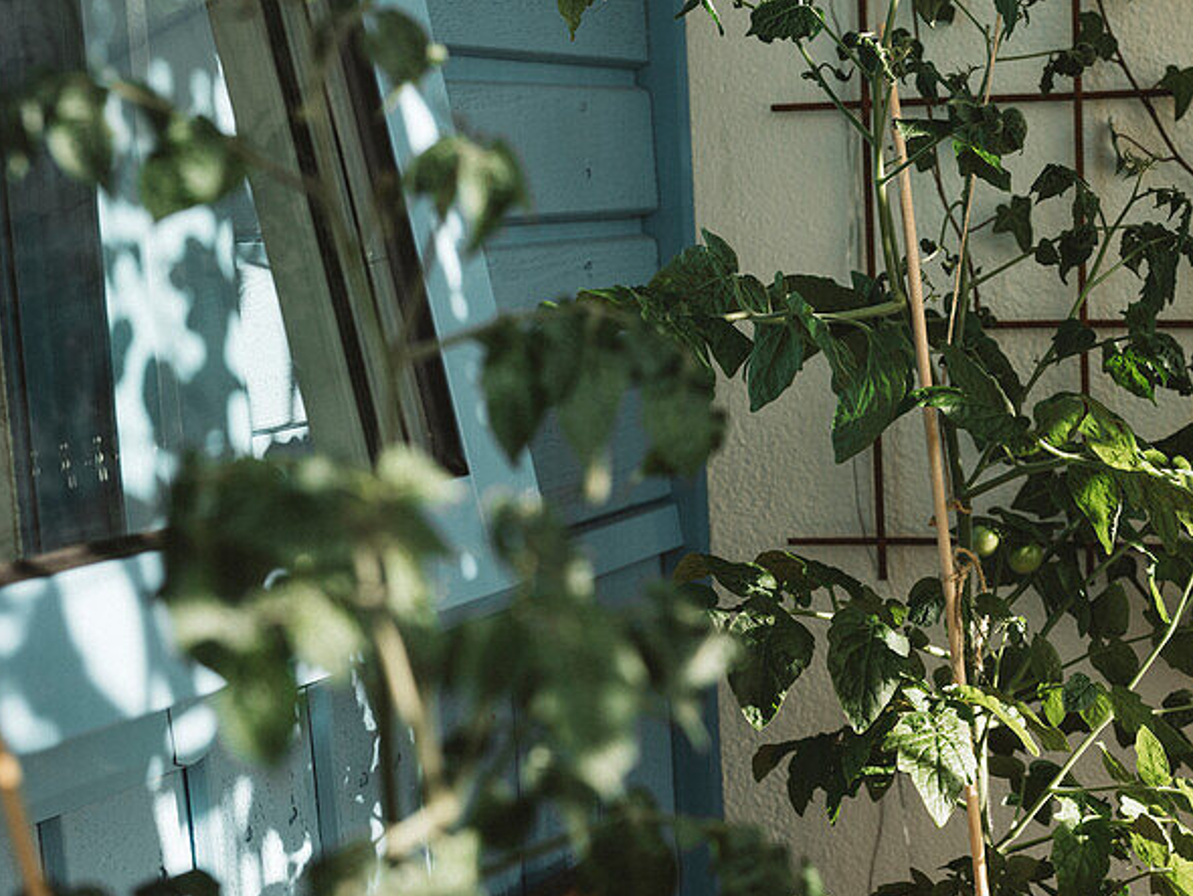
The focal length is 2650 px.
I'd like to know the distance between the bamboo stake located at <951, 573> and the spot at <215, 820>.
approx 0.47 m
Does the camera see the spot at <773, 73> from a shorter distance than the spot at <215, 820>? True or false?
false
Nearer to camera: the spot at <787, 166>, or the bamboo stake located at <951, 573>?
The bamboo stake located at <951, 573> sits closer.
Does the camera see the green leaf located at <870, 387> at a greater distance than the spot at <832, 486>? True or false?
false
